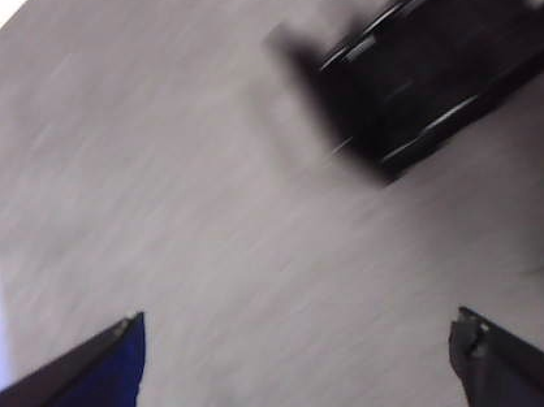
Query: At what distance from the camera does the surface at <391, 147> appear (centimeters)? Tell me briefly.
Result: It's about 41.9 cm away.
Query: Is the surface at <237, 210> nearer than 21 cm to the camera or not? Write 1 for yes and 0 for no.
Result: 0
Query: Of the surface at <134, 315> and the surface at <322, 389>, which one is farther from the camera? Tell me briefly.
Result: I think the surface at <134, 315>.
